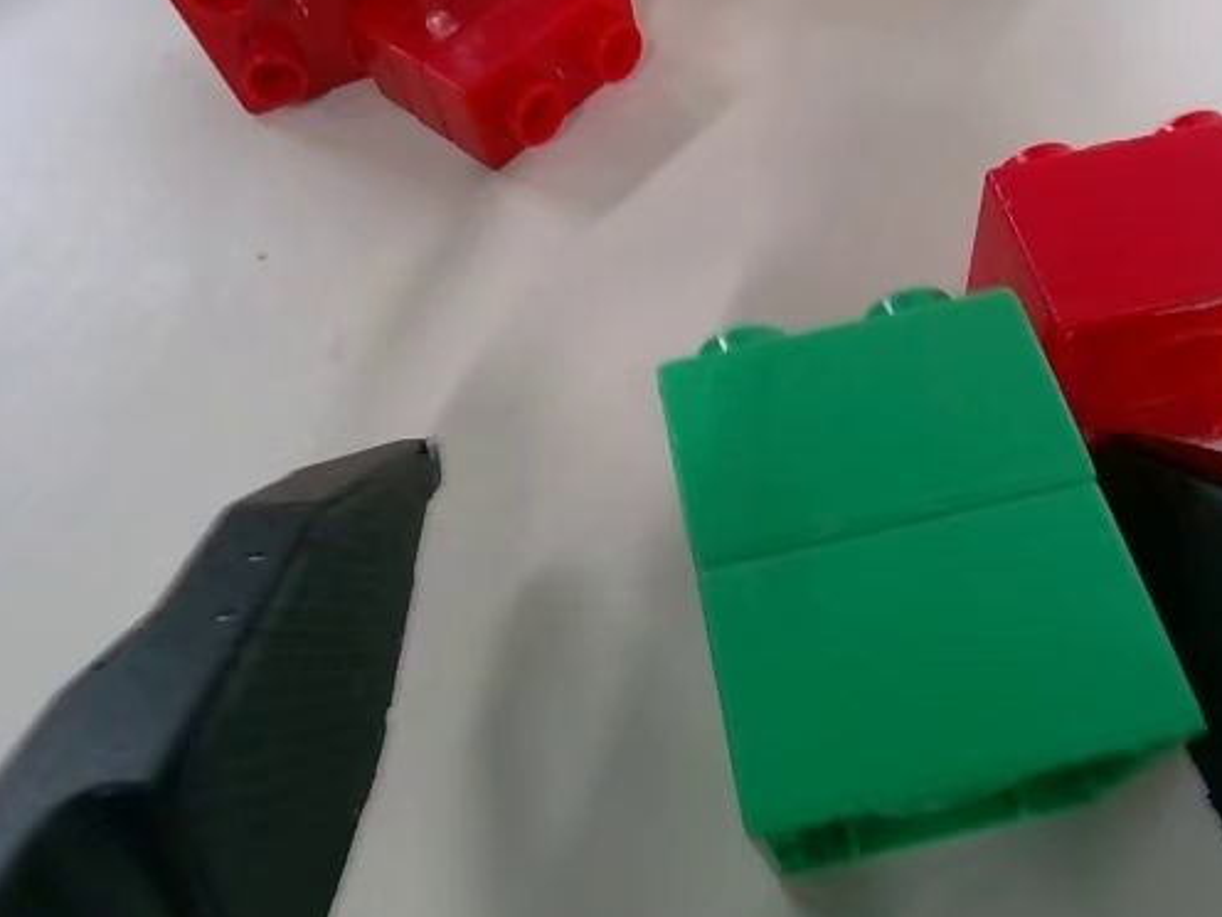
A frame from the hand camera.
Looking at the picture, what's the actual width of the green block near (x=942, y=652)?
~3.2 cm
